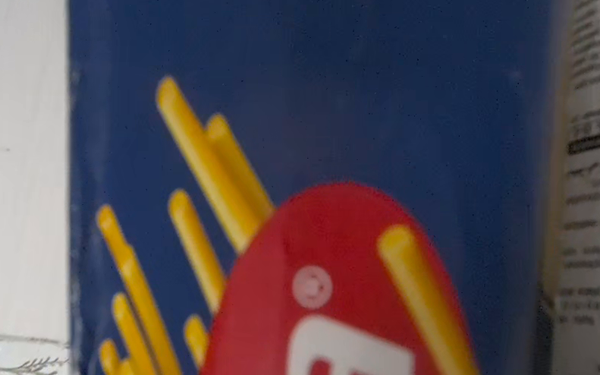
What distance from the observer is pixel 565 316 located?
116 mm

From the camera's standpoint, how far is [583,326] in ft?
0.37

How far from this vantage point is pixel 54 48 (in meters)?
0.17

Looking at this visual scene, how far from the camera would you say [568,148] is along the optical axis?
130mm

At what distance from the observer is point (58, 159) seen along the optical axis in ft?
0.51

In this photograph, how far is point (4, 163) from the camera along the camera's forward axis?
0.15 meters

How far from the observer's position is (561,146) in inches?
5.19
